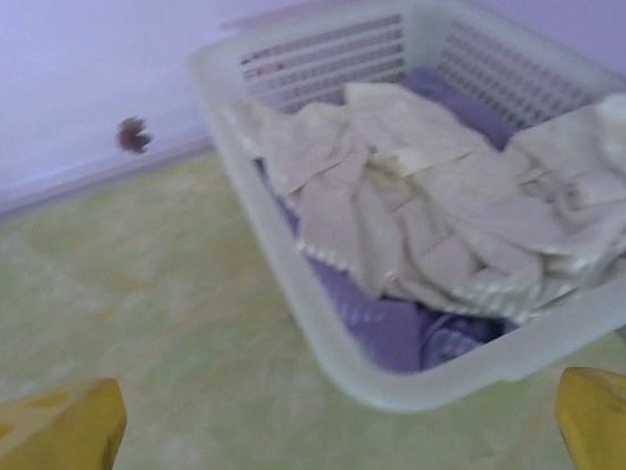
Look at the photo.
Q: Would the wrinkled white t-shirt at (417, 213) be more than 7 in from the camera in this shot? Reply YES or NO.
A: YES
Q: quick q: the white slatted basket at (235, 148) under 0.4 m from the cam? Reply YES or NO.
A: YES
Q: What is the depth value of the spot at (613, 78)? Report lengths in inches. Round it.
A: around 11 in
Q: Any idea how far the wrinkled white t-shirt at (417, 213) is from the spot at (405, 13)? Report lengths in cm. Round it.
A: around 22 cm
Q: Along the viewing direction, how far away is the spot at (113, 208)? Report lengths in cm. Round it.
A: around 41 cm
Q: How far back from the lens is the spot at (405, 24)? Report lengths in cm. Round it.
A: around 42 cm
